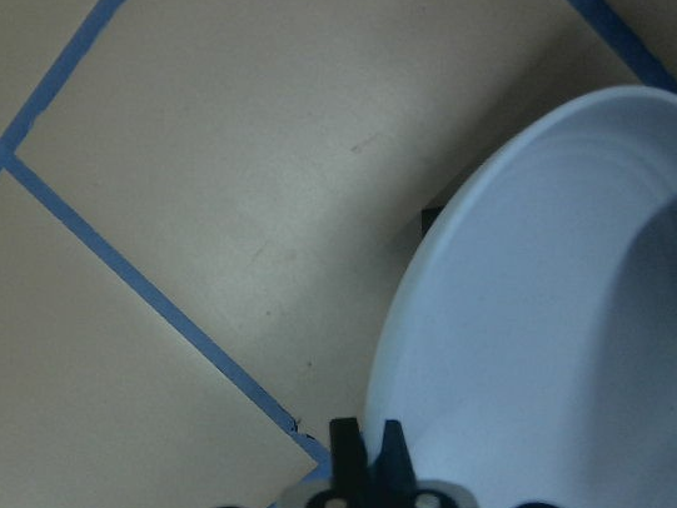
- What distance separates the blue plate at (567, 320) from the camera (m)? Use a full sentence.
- The range from the camera to the blue plate at (567, 320) is 0.221 m.
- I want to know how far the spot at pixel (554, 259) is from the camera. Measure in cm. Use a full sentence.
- The distance from the camera to the spot at pixel (554, 259) is 20.9 cm.
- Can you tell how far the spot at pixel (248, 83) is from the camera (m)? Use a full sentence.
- The spot at pixel (248, 83) sits 0.260 m from the camera.
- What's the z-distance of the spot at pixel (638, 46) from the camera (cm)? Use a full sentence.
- Measured from the camera, the spot at pixel (638, 46) is 23.7 cm away.
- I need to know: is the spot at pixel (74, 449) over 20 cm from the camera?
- Yes.
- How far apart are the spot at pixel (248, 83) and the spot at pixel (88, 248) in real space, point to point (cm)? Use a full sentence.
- A string stretched from the spot at pixel (248, 83) to the spot at pixel (88, 248) would measure 11.9 cm.
